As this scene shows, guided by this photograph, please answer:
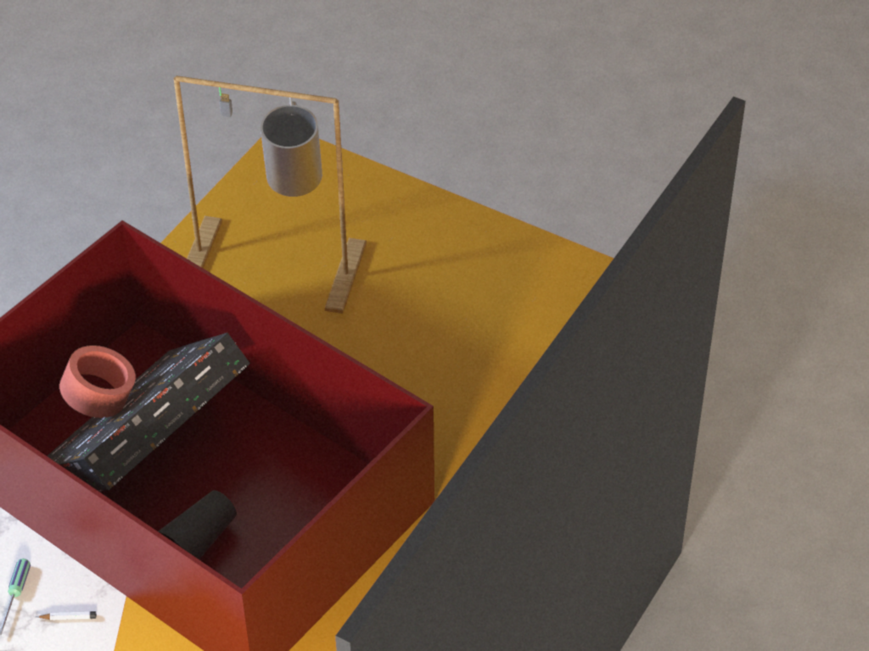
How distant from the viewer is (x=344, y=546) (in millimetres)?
2790

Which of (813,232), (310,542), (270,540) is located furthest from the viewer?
(813,232)

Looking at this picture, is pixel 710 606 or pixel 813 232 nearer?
pixel 710 606

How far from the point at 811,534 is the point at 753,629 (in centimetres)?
25.0

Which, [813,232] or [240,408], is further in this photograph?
[813,232]

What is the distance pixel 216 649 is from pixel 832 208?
2112mm

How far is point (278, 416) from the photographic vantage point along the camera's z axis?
3.08 meters

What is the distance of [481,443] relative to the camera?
2.52 m

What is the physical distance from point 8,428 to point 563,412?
887mm

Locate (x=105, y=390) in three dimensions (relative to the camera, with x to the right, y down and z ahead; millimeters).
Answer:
(-470, 93, 2889)

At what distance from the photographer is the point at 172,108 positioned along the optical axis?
462.1 centimetres

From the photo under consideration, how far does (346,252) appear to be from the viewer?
127.40 inches

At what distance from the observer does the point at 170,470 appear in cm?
301.5

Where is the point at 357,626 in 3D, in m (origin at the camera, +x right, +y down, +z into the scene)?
(-0.089, 0.349, 2.339)

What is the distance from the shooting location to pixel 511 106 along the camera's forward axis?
15.155ft

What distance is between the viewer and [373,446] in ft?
9.77

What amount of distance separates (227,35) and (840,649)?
6.926ft
